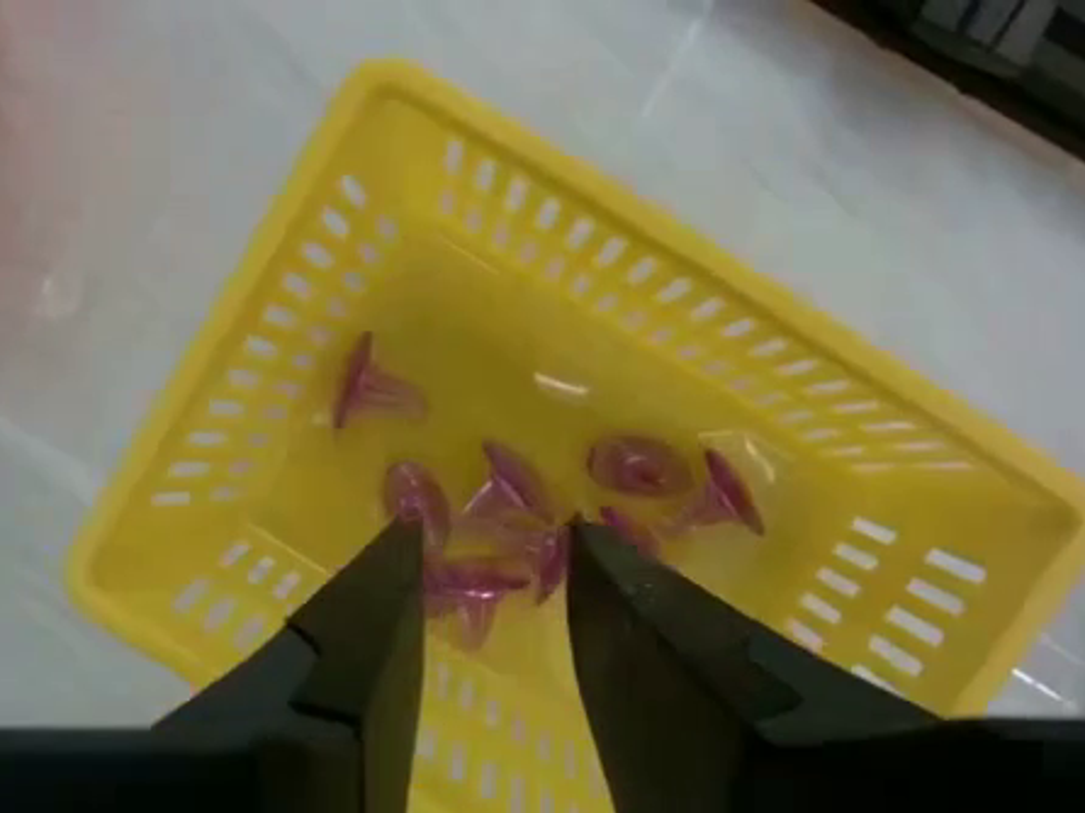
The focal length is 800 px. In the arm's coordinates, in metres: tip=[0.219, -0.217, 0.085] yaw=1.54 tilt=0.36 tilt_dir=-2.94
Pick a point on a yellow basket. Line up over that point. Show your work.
Yellow basket: pixel (225, 488)
Spot straight below the gripper: (514, 509)
Gap right in the picture ~ -0.064 m
Gap up in the picture ~ 0.006 m
Picture right, in the arm's axes = (cos(yaw), sin(yaw)) = (cos(1.54), sin(1.54)) = (0.031, 1.000)
Picture up, in the arm's axes = (-sin(yaw), cos(yaw)) = (-1.000, 0.031)
Move = gap right * picture right + gap up * picture up = -0.064 * (0.031, 1.000) + 0.006 * (-1.000, 0.031) = (-0.008, -0.064) m
Goal = tip + move = (0.219, -0.217) + (-0.008, -0.064) = (0.211, -0.281) m
Distance to move = sqrt((-0.008)**2 + (-0.064)**2) = 0.064 m
Already lined up (within 0.02 m)? 0.064 >= 0.02, so no
